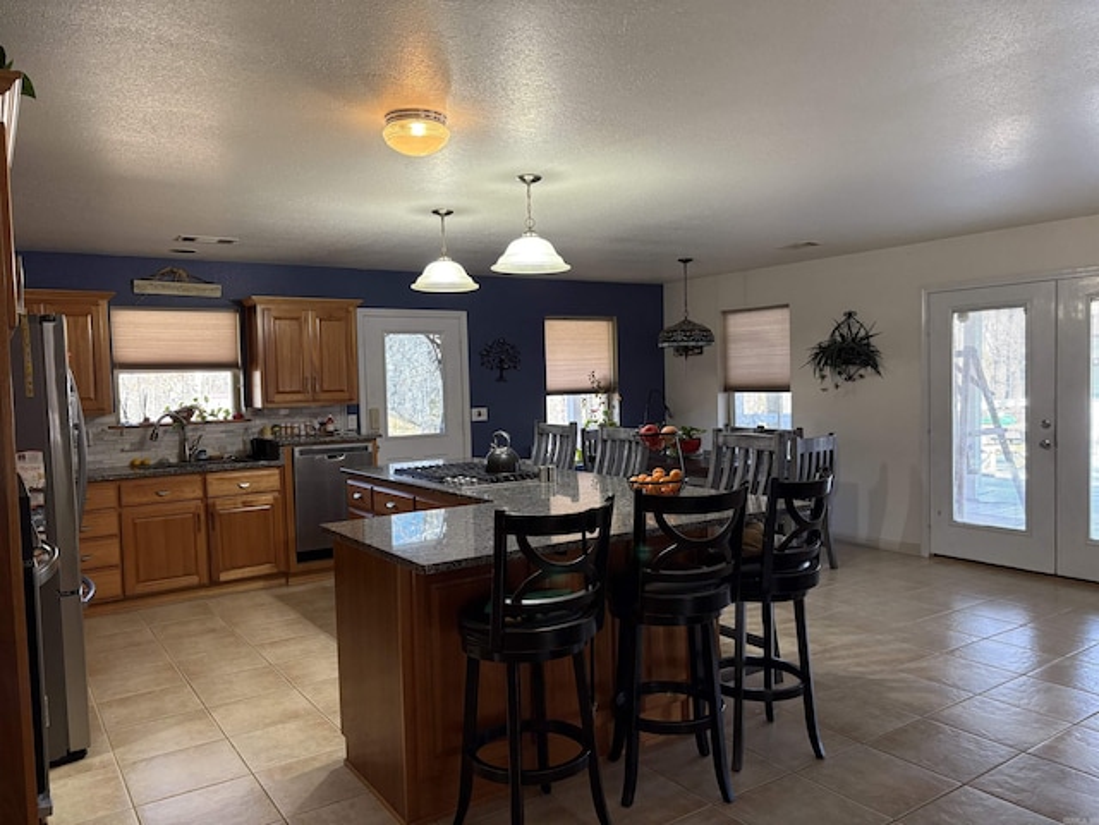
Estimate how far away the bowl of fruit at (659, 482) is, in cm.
330.7
